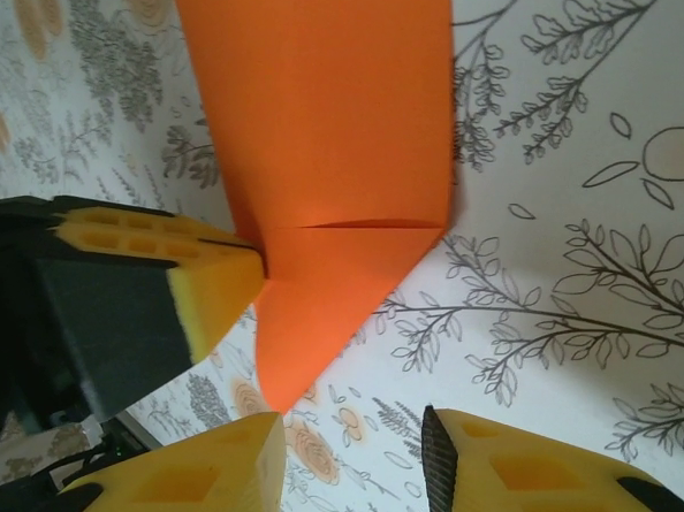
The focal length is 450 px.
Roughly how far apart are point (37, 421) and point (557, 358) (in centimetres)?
14.6

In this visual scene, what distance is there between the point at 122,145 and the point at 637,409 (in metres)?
0.231

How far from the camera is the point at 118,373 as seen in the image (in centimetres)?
13.4

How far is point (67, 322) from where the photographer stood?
0.122m

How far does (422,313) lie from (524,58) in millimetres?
66

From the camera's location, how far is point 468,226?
3.99 inches

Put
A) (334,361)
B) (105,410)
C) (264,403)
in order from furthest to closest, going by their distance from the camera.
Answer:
(264,403), (334,361), (105,410)

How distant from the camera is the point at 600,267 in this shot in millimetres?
84

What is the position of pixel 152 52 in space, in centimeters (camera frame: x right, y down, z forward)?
(-7.2, -7.8, 17.2)

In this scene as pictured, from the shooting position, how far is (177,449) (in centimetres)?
7.2

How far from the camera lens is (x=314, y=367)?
0.162 m

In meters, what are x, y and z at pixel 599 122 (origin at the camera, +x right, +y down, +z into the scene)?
(0.044, -0.023, 0.076)

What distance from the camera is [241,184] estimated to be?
0.512 feet

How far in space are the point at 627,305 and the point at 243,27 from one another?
11.9 centimetres

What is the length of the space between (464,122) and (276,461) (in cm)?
7.7

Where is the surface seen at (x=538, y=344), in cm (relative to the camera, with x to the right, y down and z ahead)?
(4.4, 2.0, 9.9)

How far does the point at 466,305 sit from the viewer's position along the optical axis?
10.9 centimetres

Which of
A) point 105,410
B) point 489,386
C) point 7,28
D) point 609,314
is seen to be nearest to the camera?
point 609,314

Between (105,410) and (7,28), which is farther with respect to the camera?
(7,28)

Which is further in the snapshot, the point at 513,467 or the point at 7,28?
the point at 7,28

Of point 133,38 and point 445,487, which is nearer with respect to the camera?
point 445,487

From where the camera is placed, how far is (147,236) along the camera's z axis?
0.144 meters

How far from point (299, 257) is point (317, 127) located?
1.70 inches
